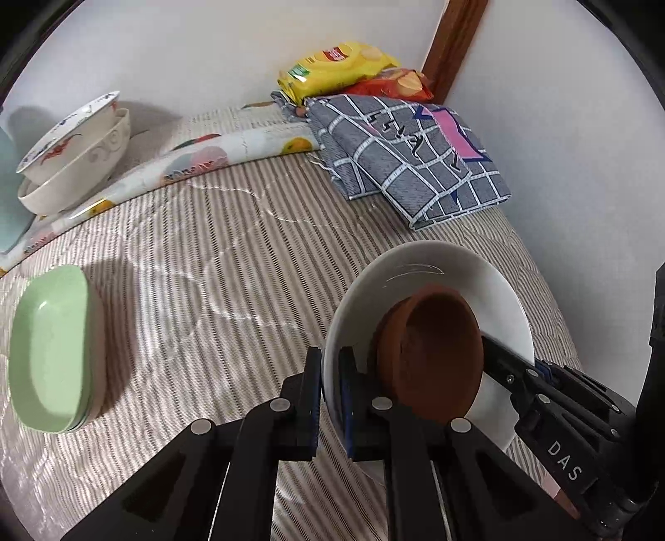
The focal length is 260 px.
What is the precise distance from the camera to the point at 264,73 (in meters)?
0.310

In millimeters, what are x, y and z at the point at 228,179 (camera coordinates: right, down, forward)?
(-111, -122, 250)

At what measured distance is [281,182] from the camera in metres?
0.260

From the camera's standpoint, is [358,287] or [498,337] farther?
[498,337]

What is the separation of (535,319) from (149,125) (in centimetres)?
65.2

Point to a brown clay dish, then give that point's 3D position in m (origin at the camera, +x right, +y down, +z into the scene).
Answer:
[437, 354], at (0.059, 0.035, 0.127)

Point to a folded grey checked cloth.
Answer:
[412,158]

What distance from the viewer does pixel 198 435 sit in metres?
0.059

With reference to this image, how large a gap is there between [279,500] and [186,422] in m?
0.088

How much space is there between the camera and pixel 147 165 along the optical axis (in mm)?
213

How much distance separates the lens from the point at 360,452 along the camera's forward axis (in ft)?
0.211

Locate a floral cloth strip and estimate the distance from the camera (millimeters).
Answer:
(200, 162), 230 millimeters

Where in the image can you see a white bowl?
[420, 271]

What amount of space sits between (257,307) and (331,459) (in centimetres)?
12.9

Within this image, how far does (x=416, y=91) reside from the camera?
267mm

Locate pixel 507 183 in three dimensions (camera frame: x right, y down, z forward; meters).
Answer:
(0.363, -0.215, 0.392)

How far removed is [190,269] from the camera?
199 mm

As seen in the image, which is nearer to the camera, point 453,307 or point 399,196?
point 453,307

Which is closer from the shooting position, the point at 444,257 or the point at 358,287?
the point at 358,287

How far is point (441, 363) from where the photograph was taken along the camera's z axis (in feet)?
0.411
